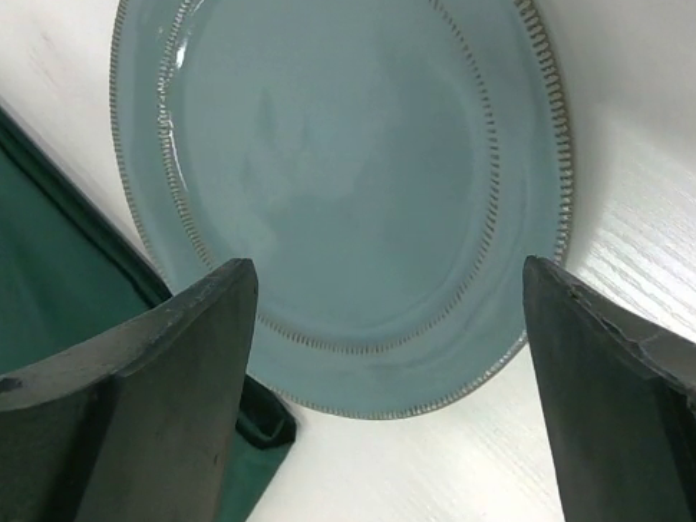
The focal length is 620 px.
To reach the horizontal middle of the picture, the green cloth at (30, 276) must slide right.
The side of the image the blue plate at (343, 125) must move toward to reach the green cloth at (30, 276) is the left.
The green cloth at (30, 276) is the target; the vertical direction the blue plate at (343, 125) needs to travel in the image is down.
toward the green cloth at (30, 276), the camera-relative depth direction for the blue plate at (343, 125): farther
